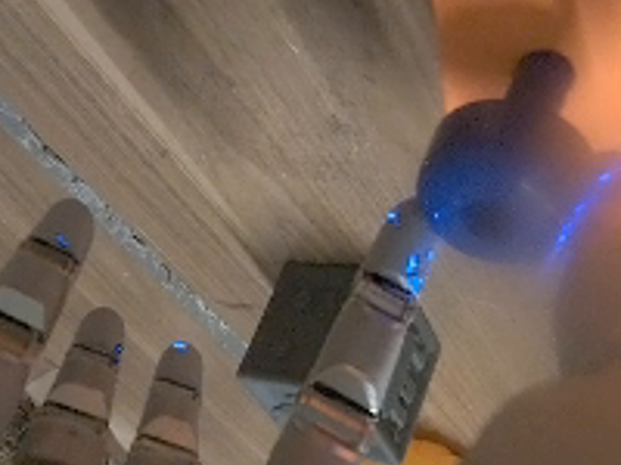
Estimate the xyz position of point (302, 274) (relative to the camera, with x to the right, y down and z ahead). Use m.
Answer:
(-0.004, 0.016, 0.280)

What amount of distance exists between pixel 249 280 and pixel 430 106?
13.8 centimetres

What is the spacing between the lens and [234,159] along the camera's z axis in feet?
0.83

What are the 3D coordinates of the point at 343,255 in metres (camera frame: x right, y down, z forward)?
(0.011, 0.009, 0.272)

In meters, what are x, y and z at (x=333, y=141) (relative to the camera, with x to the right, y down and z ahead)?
(0.006, -0.025, 0.226)

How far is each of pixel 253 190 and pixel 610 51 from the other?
13.4 centimetres

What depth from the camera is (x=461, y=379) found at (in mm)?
312

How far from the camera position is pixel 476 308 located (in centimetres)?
26.6

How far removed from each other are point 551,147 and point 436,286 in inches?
5.39

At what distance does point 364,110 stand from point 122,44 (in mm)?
81

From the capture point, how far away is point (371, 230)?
25.3 cm

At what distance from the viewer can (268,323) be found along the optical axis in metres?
0.27

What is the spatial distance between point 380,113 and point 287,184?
0.05 metres

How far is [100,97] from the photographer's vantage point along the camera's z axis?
0.25 m

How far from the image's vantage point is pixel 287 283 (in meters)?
0.28

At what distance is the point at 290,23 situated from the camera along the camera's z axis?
0.648ft

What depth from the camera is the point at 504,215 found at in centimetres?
13.2
